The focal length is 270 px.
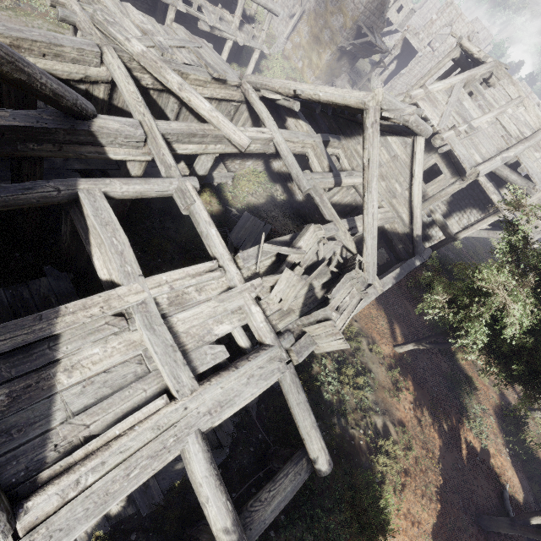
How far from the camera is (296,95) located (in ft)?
29.1

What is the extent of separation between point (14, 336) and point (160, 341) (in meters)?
1.91

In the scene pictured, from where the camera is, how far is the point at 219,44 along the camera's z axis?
20.5 m

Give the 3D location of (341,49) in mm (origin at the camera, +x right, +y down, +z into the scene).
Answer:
(6833, -21145, 25875)

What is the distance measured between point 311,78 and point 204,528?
33.8 m

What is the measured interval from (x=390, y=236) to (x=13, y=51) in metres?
12.7

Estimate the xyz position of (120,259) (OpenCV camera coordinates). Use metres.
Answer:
(-2.73, -0.19, 4.93)

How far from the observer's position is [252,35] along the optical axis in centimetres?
1898

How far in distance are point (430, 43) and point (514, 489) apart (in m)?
57.5

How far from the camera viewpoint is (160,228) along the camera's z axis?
10.7 meters

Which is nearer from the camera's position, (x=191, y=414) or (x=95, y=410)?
(x=95, y=410)

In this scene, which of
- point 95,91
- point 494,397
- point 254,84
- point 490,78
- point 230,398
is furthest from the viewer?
point 490,78

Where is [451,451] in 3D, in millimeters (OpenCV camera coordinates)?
(6913, 6913, 10312)

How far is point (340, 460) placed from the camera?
8.09 meters

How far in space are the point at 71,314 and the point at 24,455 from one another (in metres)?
1.82

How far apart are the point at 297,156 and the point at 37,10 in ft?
46.6

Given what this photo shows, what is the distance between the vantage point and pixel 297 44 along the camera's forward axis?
27.2 metres

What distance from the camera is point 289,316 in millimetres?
6566

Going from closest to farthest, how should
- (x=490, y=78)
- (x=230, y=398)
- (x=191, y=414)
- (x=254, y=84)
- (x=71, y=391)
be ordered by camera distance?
(x=71, y=391)
(x=191, y=414)
(x=230, y=398)
(x=254, y=84)
(x=490, y=78)

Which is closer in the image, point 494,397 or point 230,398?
point 230,398

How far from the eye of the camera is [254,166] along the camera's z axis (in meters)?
16.0

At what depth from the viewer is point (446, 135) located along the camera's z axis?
491 inches

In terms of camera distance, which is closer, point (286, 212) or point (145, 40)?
point (145, 40)
